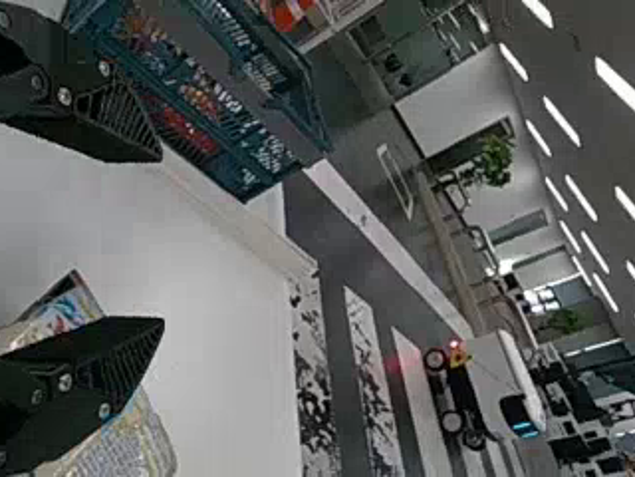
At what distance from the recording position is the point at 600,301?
461.61 inches

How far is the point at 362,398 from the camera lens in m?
2.412

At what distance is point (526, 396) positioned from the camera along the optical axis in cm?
314.8

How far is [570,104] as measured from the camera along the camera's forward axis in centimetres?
657.0

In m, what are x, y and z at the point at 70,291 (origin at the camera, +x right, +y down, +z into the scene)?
(-0.168, 0.036, 0.287)

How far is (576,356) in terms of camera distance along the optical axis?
1184.6cm

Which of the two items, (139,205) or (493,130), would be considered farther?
(493,130)

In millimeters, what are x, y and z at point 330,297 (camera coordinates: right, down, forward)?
(76, 356, 2633)

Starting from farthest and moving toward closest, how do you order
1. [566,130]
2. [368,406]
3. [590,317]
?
[590,317], [566,130], [368,406]

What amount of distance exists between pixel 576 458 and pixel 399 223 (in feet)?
17.861

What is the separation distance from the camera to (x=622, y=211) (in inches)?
263.95

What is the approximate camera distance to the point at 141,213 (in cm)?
45.3

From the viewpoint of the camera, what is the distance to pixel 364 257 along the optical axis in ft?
11.617

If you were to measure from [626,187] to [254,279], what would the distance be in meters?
6.969

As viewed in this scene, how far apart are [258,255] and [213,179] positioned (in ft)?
0.425

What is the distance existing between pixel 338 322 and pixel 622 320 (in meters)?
10.993

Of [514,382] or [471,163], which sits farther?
[471,163]

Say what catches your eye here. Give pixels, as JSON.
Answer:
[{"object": "bag", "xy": [120, 446]}]
